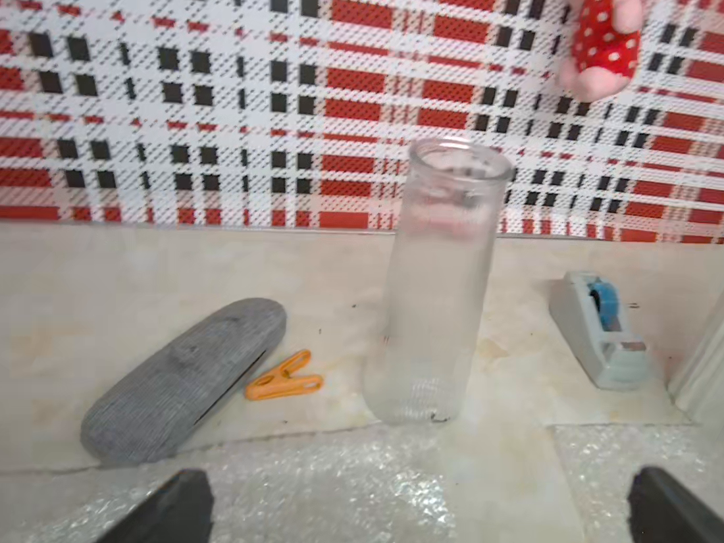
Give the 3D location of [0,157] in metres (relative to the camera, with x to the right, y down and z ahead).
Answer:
(-0.384, -0.117, 0.521)

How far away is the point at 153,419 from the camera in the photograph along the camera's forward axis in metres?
0.308

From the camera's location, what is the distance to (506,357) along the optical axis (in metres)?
0.423

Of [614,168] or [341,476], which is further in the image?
[614,168]

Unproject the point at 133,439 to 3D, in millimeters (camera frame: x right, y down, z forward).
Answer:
(-138, 96, 300)

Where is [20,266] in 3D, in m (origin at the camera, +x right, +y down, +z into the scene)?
(-0.323, -0.007, 0.469)

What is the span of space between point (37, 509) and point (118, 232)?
0.299 meters

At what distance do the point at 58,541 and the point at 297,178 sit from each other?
0.402 metres

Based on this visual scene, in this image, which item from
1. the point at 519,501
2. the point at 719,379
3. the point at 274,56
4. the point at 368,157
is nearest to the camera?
the point at 519,501

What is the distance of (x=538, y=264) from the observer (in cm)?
57.2

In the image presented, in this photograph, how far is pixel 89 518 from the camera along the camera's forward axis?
0.958 ft

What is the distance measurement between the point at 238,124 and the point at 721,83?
2.169 ft

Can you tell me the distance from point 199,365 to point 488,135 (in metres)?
0.443

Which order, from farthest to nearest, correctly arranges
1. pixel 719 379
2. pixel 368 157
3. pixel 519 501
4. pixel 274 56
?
pixel 368 157 > pixel 274 56 > pixel 719 379 > pixel 519 501

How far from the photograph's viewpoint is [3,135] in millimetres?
509

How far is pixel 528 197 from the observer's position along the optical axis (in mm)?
632

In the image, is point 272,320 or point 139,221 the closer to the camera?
point 272,320

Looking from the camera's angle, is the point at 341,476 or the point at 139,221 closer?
the point at 341,476

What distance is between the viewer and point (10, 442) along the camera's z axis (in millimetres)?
327

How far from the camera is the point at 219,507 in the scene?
299 mm

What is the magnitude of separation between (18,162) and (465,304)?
0.512 m

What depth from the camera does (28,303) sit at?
1.408 ft

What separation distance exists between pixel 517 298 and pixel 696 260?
0.357 meters
